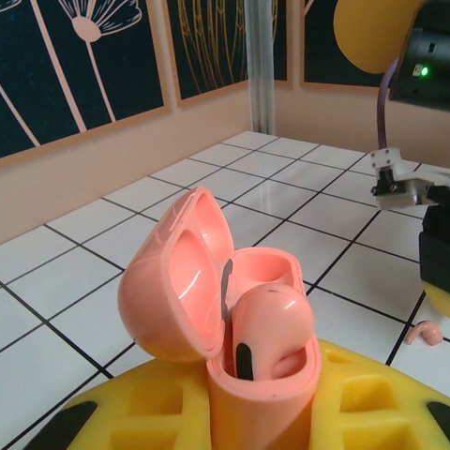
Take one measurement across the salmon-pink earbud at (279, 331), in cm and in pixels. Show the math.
Physical span ≈ 1.5 cm
Opposite edges: (232, 331), (312, 331)
Span in pixels = 312 - 232 = 80 px
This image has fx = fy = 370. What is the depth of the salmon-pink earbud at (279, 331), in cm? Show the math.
Distance from the camera = focal length * physical span / span in pixels = 370 * 1.5 / 80 = 6.9 cm
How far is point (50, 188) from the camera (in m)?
0.546
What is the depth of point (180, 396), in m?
0.067
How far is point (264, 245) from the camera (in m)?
0.473
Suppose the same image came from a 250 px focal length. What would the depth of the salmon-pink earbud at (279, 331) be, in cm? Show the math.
Distance from the camera = focal length * physical span / span in pixels = 250 * 1.5 / 80 = 4.7 cm
